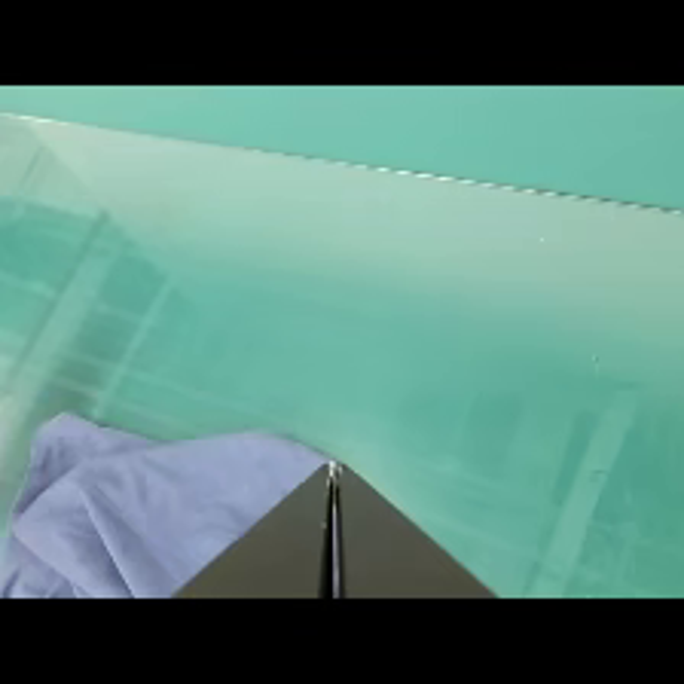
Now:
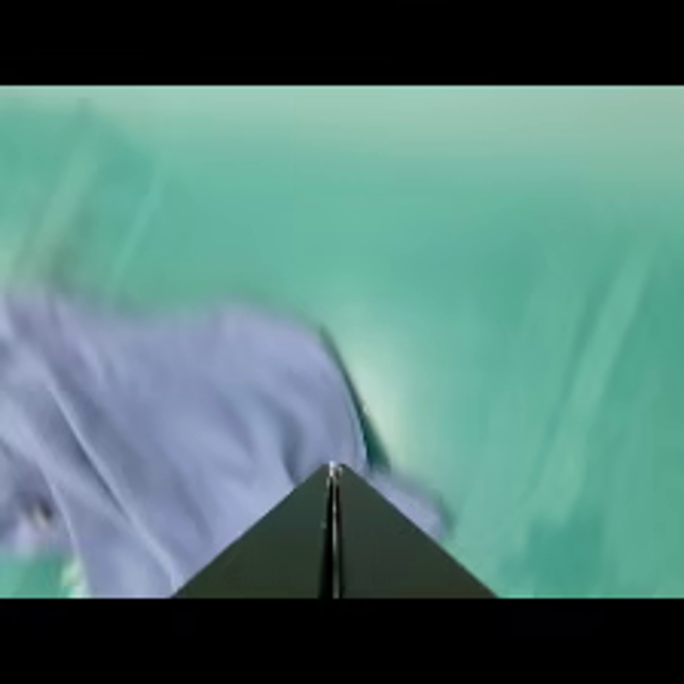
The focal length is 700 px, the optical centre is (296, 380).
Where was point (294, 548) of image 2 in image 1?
on the gripper
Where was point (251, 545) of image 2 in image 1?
on the gripper
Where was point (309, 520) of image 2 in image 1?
on the gripper
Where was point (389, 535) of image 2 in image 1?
on the gripper
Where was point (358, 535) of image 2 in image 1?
on the gripper
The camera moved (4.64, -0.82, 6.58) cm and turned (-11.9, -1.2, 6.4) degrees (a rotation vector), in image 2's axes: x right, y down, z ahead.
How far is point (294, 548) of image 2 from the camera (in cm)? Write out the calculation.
Same point in image 1: it moves with the camera, so can't triangulate
Depth ≈ 12.0 cm
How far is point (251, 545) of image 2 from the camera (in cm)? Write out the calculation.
Same point in image 1: it moves with the camera, so can't triangulate
Depth ≈ 12.1 cm
